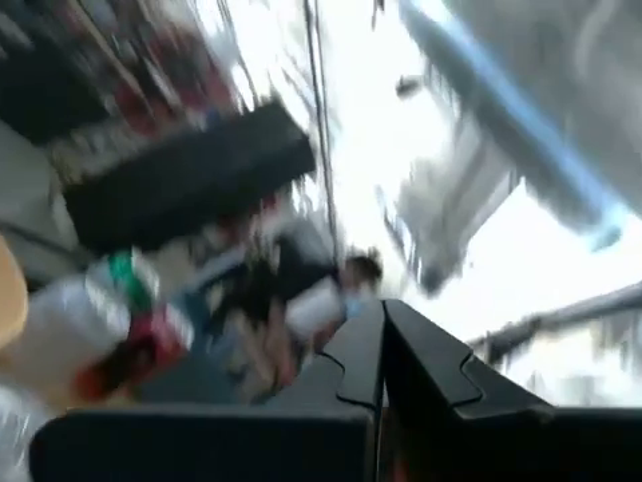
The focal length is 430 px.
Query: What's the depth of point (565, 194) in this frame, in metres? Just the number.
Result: 2.68
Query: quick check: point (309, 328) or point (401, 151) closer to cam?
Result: point (309, 328)
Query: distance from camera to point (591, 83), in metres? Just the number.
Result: 2.25
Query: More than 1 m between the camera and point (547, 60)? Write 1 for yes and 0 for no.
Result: 1
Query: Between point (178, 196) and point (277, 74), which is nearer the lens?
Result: point (178, 196)
